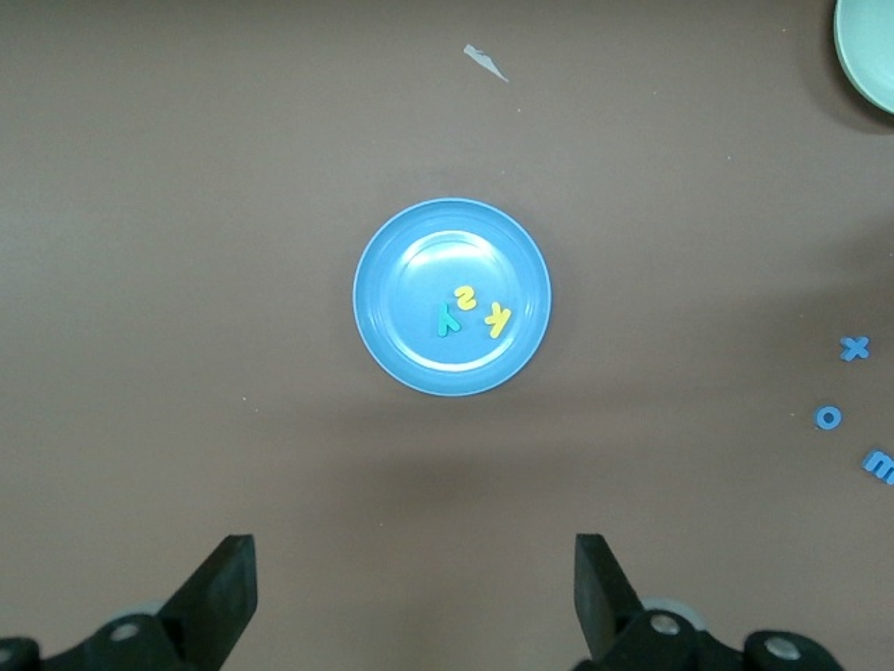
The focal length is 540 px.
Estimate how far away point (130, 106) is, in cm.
55.6
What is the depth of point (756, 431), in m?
0.570
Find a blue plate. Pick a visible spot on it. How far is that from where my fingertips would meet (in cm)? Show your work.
Where the fingertips would meet: at (417, 546), depth ≈ 16.4 cm
Blue plate: at (451, 280), depth ≈ 55.5 cm
Ahead = object depth − fingertip depth = 55.5 − 16.4 = 39.1 cm
Right of the fingertips ≈ 1.1 cm
Down from the fingertips ≈ -12.5 cm
Total distance = √(ahead² + right² + down²) = √(39.1² + 1.1² + (-12.5)²) = 41.1 cm
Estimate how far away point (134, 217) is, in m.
0.568
